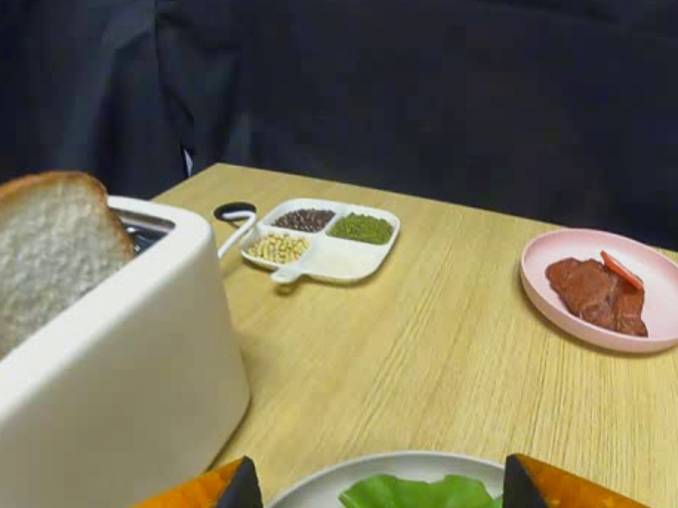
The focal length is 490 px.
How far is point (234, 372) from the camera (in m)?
0.288
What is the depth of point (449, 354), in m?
0.408
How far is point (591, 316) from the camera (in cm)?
42.5
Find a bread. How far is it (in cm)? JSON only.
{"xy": [39, 240], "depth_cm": 16.8}
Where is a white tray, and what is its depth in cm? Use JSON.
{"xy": [342, 259], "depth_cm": 50.5}
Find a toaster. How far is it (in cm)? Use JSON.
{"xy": [46, 437], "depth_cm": 14.2}
